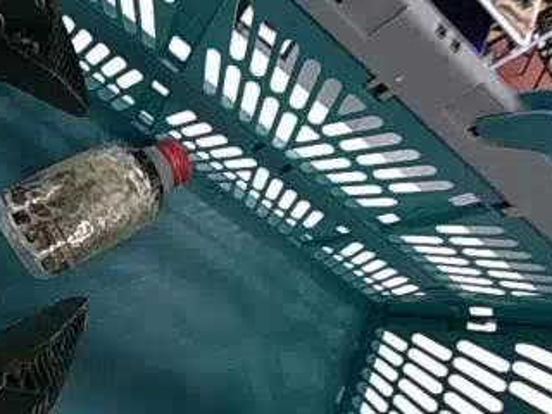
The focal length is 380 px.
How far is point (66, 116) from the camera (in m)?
0.304
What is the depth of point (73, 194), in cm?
22.0
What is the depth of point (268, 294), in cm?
34.8
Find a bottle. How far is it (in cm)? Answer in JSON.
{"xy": [71, 211], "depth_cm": 21.7}
